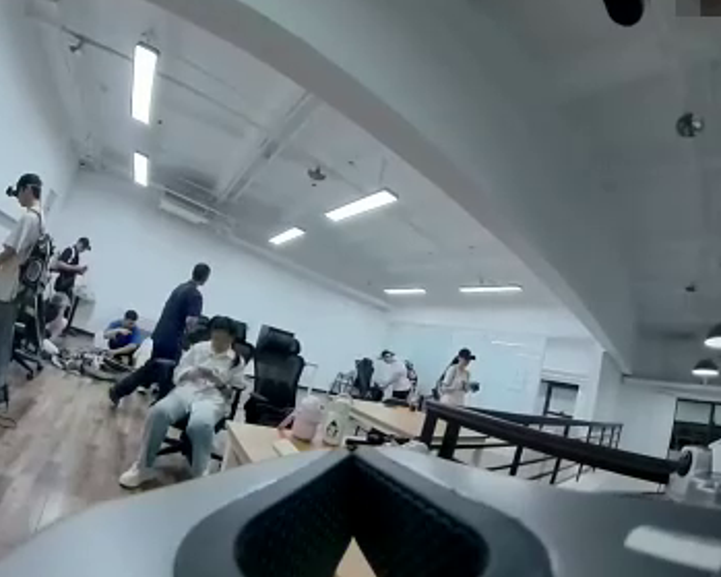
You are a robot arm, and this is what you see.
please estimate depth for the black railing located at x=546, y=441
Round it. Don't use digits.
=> One hundred two centimetres
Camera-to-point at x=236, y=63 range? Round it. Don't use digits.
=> Two hundred forty-nine centimetres
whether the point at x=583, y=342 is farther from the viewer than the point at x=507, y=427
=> Yep
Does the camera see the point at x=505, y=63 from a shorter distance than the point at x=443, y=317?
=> Yep
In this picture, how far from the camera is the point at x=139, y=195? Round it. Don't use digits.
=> Four hundred eighty-two centimetres
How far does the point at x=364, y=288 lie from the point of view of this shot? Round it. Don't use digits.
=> Six hundred twenty centimetres
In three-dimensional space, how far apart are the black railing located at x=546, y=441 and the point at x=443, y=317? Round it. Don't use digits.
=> Five hundred thirteen centimetres
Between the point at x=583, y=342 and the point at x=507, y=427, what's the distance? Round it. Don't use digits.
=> Five hundred five centimetres
